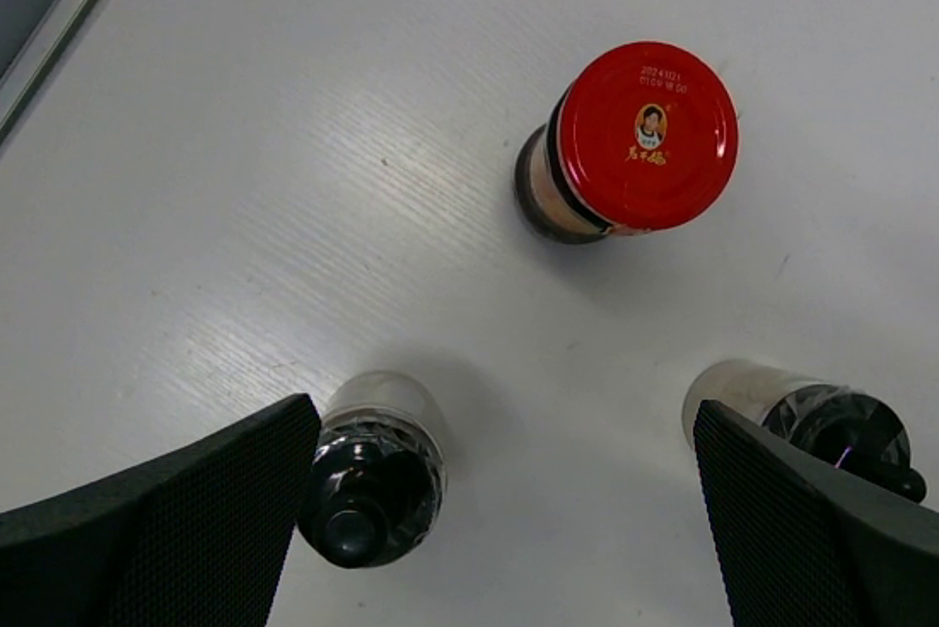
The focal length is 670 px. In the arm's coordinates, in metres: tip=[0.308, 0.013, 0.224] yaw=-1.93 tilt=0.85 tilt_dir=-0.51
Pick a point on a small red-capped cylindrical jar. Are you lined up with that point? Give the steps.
Small red-capped cylindrical jar: at (635, 149)
Going straight down, the gripper lands at: (455, 345)
Error right in the image ≈ 0.056 m
Error up in the image ≈ 0.078 m
Image right, in the arm's axes = (cos(yaw), sin(yaw)) = (cos(-1.93), sin(-1.93)) = (-0.352, -0.936)
Image up, in the arm's axes = (-sin(yaw), cos(yaw)) = (0.936, -0.352)
Move = error right × image right + error up × image up = 0.056 × (-0.352, -0.936) + 0.078 × (0.936, -0.352) = (0.053, -0.080) m
Target = tip + move = (0.308, 0.013) + (0.053, -0.080) = (0.361, -0.067) m
Length of the move = √(0.053² + (-0.080)²) = 0.096 m
Lined up (within 0.02 m)? 0.096 ≥ 0.02, so no
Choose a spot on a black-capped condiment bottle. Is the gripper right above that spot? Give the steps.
Black-capped condiment bottle: at (378, 482)
Going straight down, the gripper lands at: (455, 345)
Error right in the image ≈ -0.033 m
Error up in the image ≈ -0.041 m
Image right, in the arm's axes = (cos(yaw), sin(yaw)) = (cos(-1.93), sin(-1.93)) = (-0.352, -0.936)
Image up, in the arm's axes = (-sin(yaw), cos(yaw)) = (0.936, -0.352)
Move = error right × image right + error up × image up = -0.033 × (-0.352, -0.936) + (-0.041) × (0.936, -0.352) = (-0.027, 0.045) m
Target = tip + move = (0.308, 0.013) + (-0.027, 0.045) = (0.281, 0.058) m
Length of the move = √((-0.027)² + 0.045²) = 0.052 m
Lined up (within 0.02 m)? 0.052 ≥ 0.02, so no
